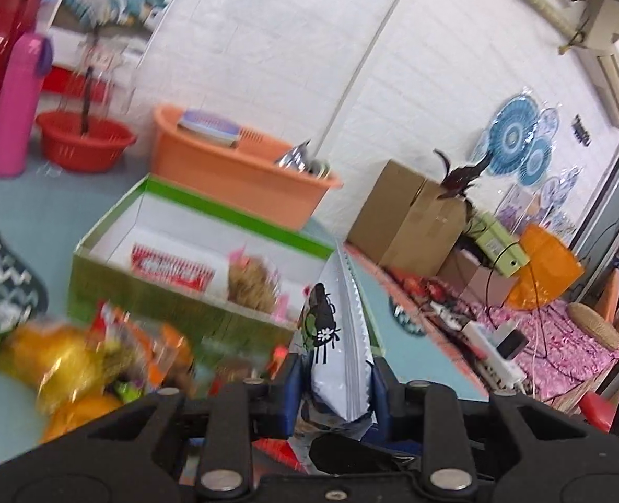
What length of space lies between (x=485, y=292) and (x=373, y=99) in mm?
633

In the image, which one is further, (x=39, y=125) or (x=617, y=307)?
(x=617, y=307)

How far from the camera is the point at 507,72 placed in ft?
3.23

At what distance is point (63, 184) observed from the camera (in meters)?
0.47

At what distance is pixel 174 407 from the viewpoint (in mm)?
86

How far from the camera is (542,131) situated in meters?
1.21

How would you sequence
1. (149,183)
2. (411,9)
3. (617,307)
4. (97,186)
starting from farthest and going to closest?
(617,307)
(411,9)
(97,186)
(149,183)

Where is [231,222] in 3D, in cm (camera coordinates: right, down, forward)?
(-9.6, -3.6, 47.2)

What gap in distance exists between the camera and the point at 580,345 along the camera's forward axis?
1.26 meters

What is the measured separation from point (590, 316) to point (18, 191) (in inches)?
84.57

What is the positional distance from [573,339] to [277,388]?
5.319 ft

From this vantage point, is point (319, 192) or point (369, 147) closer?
point (319, 192)

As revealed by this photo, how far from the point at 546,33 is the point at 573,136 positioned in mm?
550

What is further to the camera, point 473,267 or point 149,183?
point 473,267

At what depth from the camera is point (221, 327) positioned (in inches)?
11.58

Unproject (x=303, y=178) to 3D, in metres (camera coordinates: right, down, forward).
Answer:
(-0.009, -0.107, 0.568)

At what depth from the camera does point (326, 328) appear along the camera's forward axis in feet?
0.47

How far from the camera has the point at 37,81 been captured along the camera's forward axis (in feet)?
1.24

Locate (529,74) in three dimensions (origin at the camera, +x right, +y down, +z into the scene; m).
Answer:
(0.702, -0.592, 1.029)

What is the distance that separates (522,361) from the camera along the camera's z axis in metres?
0.85

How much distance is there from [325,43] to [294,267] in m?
0.51

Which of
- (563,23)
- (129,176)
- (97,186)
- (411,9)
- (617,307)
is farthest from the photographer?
(617,307)

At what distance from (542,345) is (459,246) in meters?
0.43
